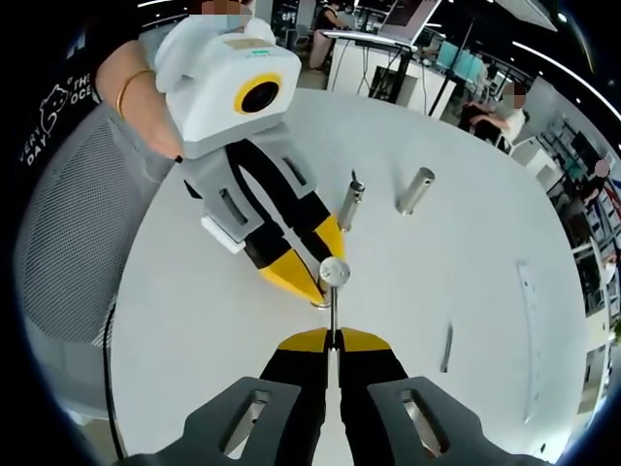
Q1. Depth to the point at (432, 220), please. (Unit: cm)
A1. Around 24.6 cm.

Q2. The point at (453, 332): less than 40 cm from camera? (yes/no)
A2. Yes.

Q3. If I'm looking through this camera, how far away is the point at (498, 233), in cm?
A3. Somewhere near 26.1 cm.

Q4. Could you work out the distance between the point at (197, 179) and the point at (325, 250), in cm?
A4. They're about 9.9 cm apart.

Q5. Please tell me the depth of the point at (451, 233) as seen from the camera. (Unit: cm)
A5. It's roughly 24.1 cm from the lens.

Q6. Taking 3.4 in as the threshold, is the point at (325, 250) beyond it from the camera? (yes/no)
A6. Yes.

